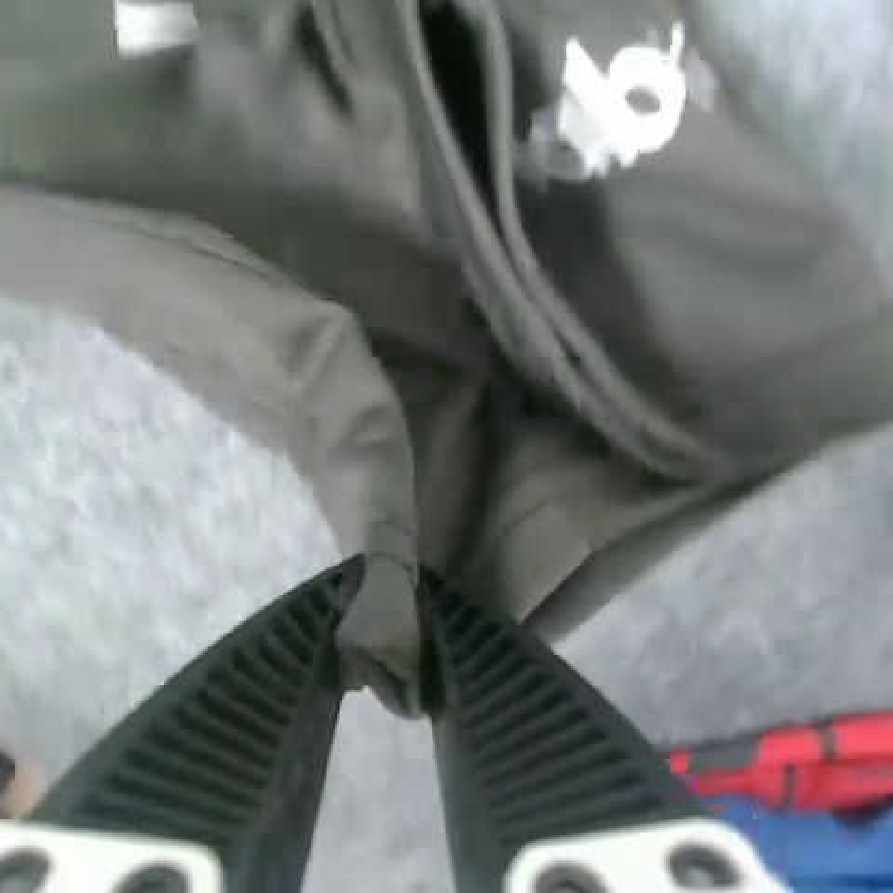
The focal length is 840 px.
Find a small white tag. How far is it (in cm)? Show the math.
Pixel: (144, 26)
Edges: (116, 27), (198, 27)
Size in pixels = 198 - 116 = 82 px
Actual size: about 1.5 cm
Depth = focal length * actual size / size in pixels = 840 * 1.5 / 82 = 15.4 cm
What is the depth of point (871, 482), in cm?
21.0
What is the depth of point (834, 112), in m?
0.175
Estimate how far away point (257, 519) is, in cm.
21.7
